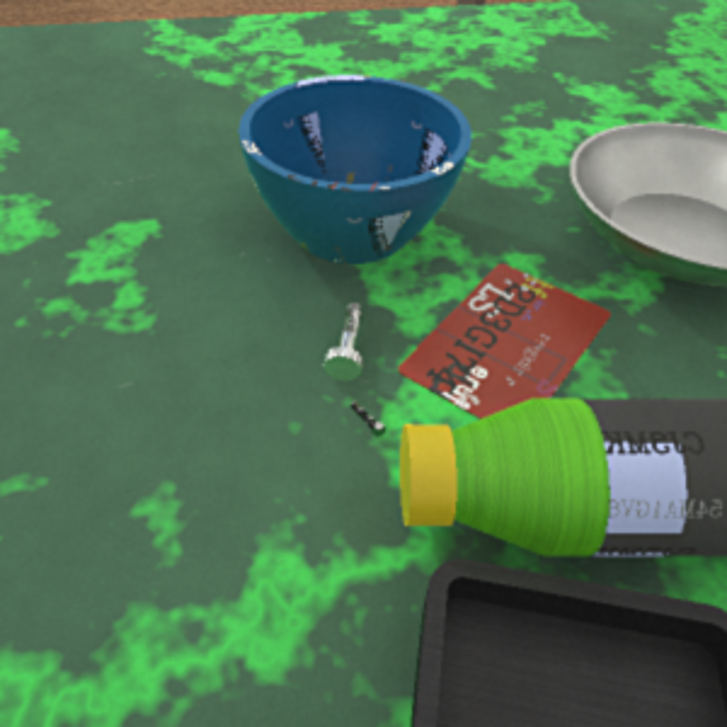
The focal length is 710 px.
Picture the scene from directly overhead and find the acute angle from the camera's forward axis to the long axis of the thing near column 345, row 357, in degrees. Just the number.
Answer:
5
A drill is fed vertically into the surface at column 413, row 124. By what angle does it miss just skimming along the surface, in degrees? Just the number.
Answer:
15
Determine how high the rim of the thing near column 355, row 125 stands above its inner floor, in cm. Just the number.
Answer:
5.1
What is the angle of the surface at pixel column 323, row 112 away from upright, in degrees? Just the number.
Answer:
15
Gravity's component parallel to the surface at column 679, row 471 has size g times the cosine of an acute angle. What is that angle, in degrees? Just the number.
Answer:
59
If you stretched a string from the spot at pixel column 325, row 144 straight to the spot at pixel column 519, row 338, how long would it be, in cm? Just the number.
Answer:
14.0
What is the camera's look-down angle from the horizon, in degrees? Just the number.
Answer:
47
